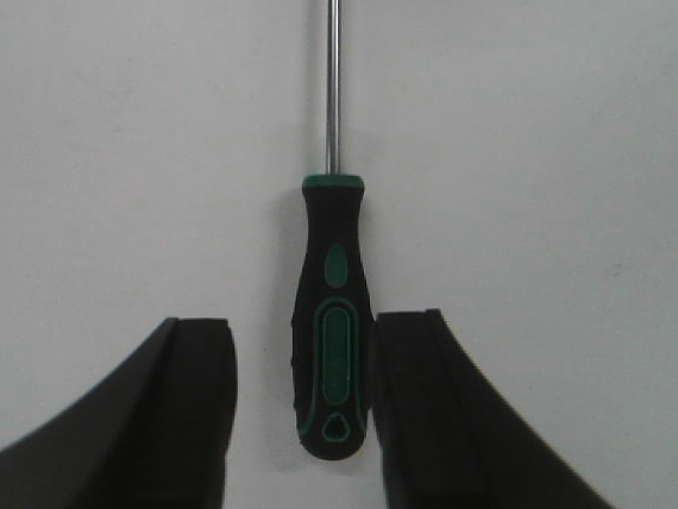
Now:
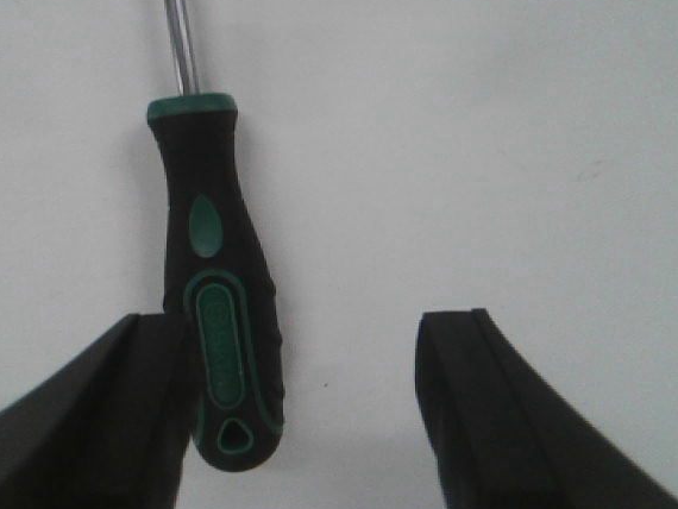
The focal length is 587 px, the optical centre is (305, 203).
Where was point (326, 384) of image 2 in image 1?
hidden
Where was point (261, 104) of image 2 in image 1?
[376, 188]
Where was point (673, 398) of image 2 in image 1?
[672, 469]
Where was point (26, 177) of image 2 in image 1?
[204, 216]
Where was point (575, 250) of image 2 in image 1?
[600, 333]
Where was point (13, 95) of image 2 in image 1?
[206, 158]
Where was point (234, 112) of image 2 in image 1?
[362, 189]
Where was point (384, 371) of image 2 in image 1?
hidden
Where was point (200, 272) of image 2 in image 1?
[328, 298]
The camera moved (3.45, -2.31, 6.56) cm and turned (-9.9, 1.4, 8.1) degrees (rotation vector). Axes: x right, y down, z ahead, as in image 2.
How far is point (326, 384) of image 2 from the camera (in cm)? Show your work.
In image 1: hidden, so can't triangulate
Depth by eye ≈ 19.7 cm
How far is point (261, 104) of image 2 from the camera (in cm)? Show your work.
In image 1: (376, 188)
Lens distortion: small
With the camera's turn undone = (376, 188) rotated by (9.9, -1.4, -8.1) degrees = (353, 76)
Parallax in x = 353 - 261 = 92 px
Pixels from centre = 353 - 305 = 48 px
Depth = (focal length * move right - pixels from centre * move ahead) / parallax = (587 * 3.45 - 48 * 6.56) / 92 = (2025.15 - 314.88) / 92 = 1710.27 / 92 = 18.6 cm
